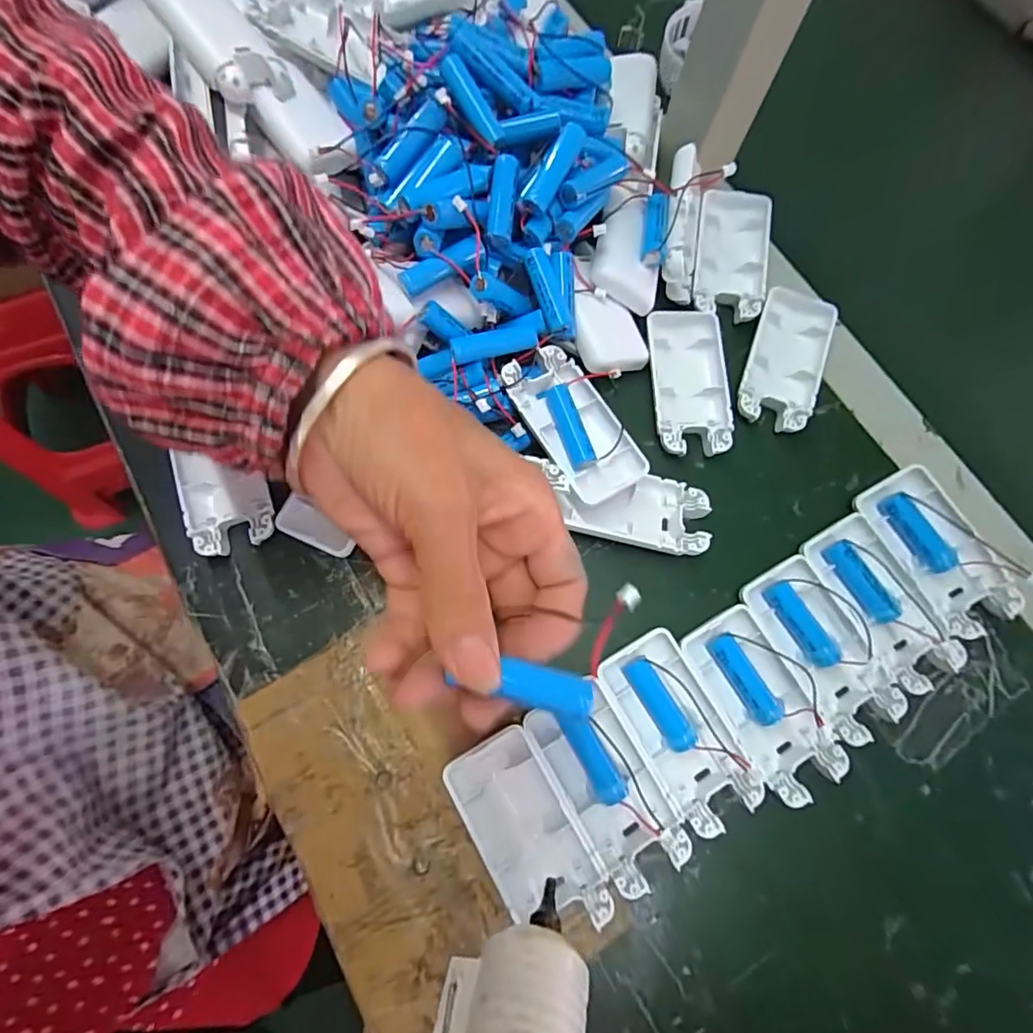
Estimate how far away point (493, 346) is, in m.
0.30
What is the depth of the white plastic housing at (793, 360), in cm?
33.0
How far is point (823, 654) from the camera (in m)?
0.28
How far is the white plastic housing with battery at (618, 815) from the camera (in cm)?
26.4
